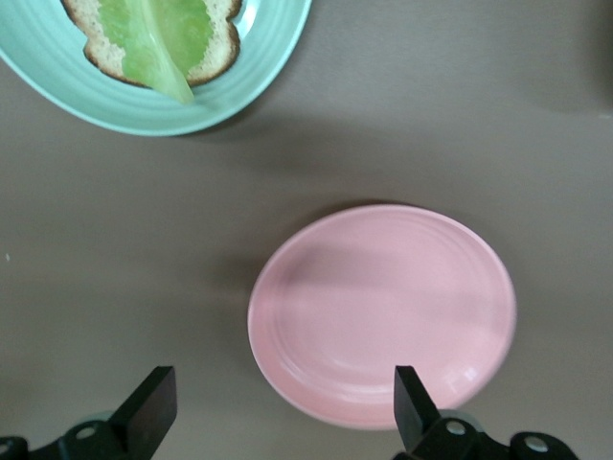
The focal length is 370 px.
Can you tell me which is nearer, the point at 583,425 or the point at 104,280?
the point at 104,280

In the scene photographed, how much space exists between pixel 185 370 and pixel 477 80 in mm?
324

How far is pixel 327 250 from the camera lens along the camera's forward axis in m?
0.275

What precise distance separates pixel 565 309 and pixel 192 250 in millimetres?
304

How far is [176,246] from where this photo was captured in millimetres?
286

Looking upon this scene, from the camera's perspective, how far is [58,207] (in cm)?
27.6

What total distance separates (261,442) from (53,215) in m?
0.274

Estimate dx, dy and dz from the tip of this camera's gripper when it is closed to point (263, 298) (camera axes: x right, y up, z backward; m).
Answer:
(-0.023, 0.015, -0.111)

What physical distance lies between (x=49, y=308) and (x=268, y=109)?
246mm

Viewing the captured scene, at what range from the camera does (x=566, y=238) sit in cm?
27.9

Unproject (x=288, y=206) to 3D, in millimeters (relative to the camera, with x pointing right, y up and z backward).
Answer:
(-15, 20, -274)

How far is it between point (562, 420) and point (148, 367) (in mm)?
382

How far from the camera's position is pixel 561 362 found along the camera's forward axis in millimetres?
319

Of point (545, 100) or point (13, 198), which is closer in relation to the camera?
point (545, 100)

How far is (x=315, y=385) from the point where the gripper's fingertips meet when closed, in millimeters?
165

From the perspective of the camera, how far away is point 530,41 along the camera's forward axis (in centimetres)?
23.2

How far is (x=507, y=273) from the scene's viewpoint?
10.40 inches

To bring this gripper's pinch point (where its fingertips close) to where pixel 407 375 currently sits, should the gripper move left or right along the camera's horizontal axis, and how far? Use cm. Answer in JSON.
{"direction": "right", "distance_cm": 4.7}

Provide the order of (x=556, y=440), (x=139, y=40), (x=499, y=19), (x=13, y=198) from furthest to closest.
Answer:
(x=13, y=198)
(x=499, y=19)
(x=139, y=40)
(x=556, y=440)

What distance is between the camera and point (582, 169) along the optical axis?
0.260m

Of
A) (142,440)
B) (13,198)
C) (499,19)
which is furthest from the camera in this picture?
(13,198)

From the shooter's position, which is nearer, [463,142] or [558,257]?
[463,142]

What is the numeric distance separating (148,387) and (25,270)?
0.239 meters

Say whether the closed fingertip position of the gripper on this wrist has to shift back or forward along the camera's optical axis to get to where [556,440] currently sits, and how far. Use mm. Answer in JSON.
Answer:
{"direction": "back", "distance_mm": 69}

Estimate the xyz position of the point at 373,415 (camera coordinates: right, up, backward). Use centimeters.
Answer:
(5.5, -15.7, -31.9)

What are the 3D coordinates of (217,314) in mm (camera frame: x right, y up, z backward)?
(-76, -67, -308)

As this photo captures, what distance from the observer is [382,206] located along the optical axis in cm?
24.7
